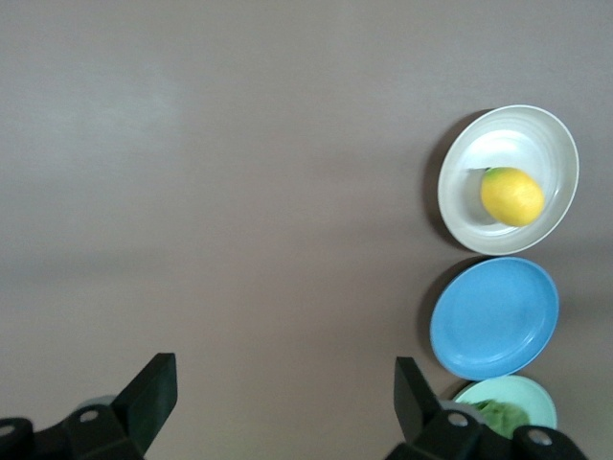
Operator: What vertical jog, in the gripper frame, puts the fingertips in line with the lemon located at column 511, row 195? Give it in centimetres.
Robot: Up by 8.3 centimetres.
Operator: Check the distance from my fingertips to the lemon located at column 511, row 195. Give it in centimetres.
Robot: 40.1 centimetres.
